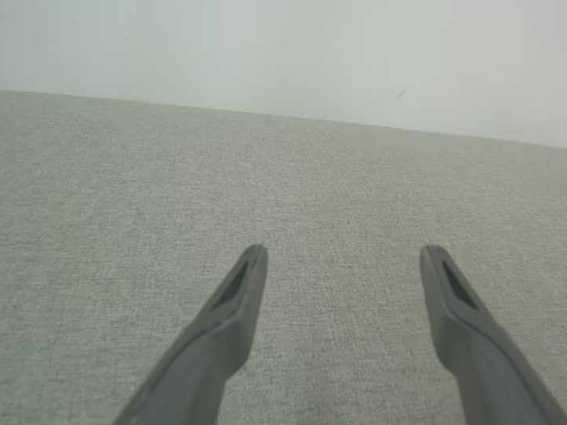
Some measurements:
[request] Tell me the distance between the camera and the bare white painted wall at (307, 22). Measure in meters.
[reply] Approximately 0.47m
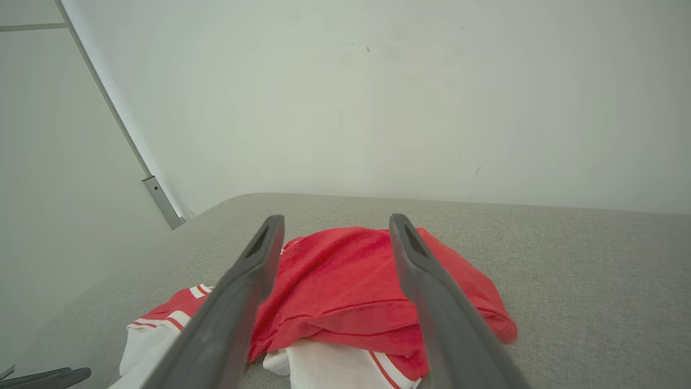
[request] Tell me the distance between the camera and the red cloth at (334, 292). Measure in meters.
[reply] Approximately 0.20m
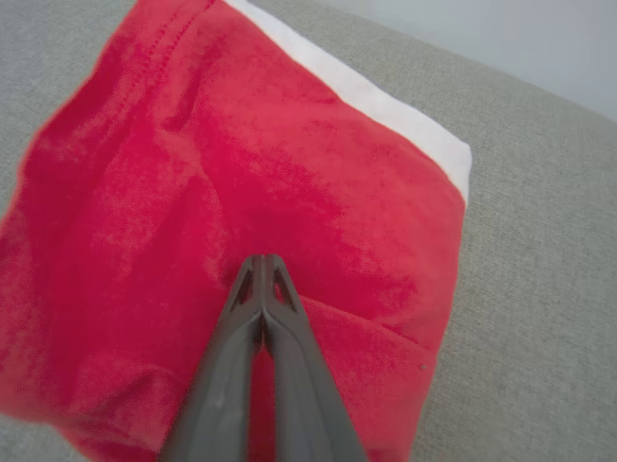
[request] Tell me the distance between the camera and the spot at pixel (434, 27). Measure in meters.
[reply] Approximately 0.36m
